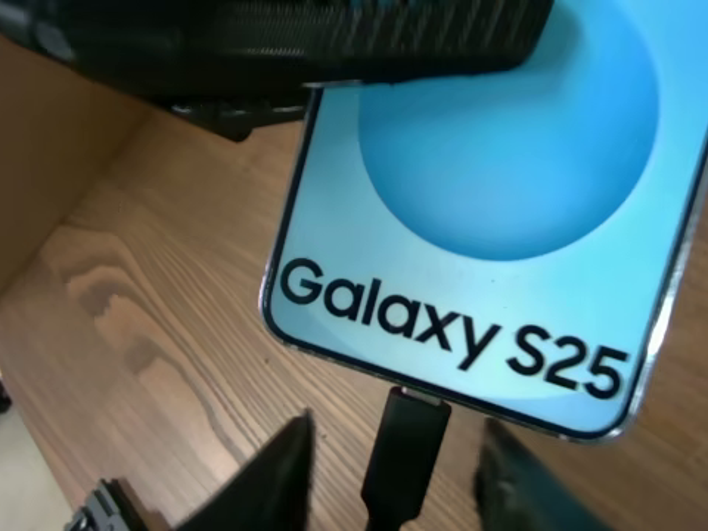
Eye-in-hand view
Question: What distance is the spot at pixel x=130, y=186 from the camera at? I need it in inches. A rough figure will do. Just the number.
Answer: 29

Question: Depth-wise, which is further back, the spot at pixel x=497, y=87 or the spot at pixel x=106, y=415?
Answer: spot at pixel x=106, y=415

Question: Work out how far the spot at pixel x=547, y=387 is from the camera's viewpoint. I need it in inches. A rough figure will do. Just the number.
Answer: 3

Question: How far into the scene is the spot at pixel x=701, y=342, counting from the camera? I need it in inches. A rough figure will do. Just the number.
Answer: 13

Question: How far does the camera sit from the spot at pixel x=96, y=334? I need it in inches. A rough figure will do. Just the number.
Answer: 25

